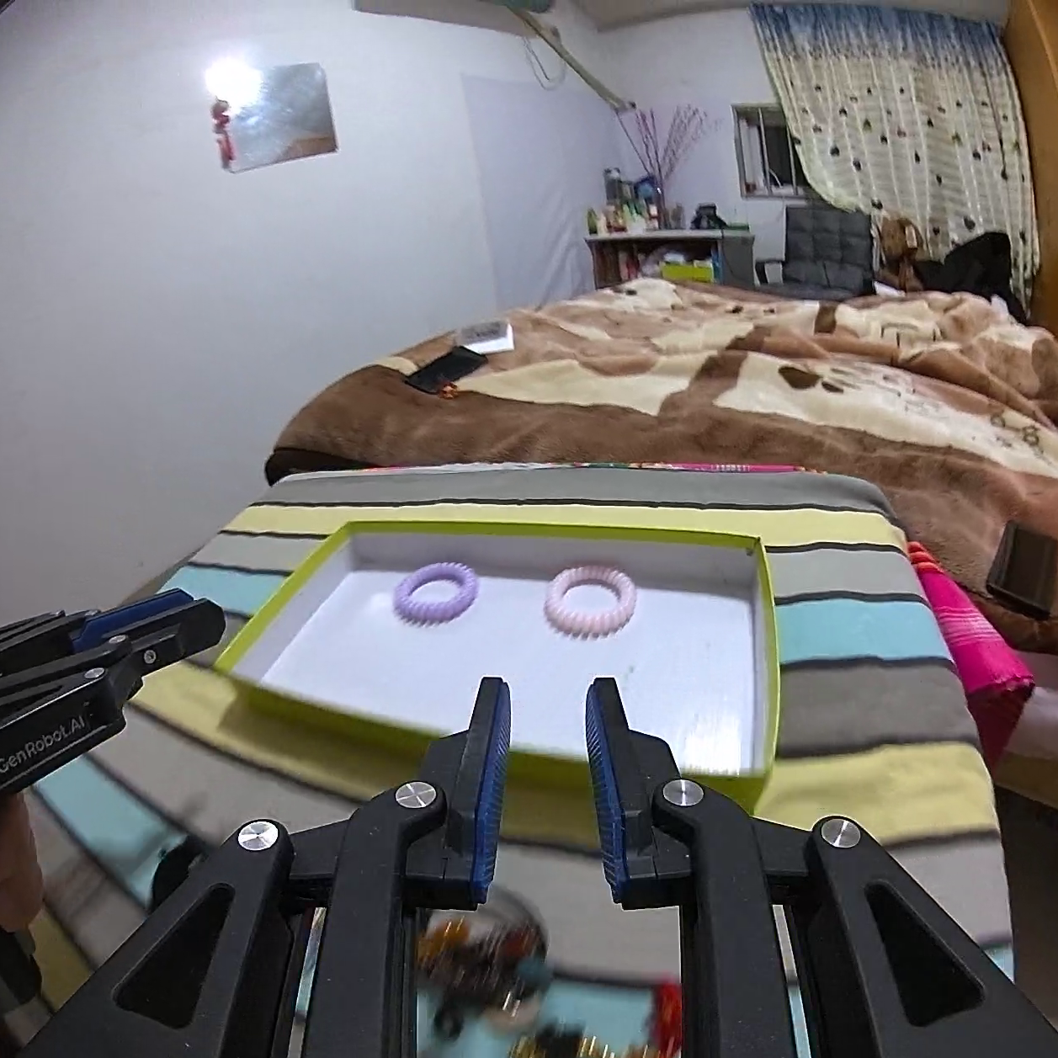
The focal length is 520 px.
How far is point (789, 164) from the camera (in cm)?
174.6
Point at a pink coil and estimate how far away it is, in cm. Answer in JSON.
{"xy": [582, 624], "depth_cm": 27.4}
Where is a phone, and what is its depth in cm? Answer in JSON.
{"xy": [446, 370], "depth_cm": 90.5}
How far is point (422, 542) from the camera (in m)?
0.340
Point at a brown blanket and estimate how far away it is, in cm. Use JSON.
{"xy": [960, 408], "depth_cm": 61.0}
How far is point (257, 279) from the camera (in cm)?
122.3
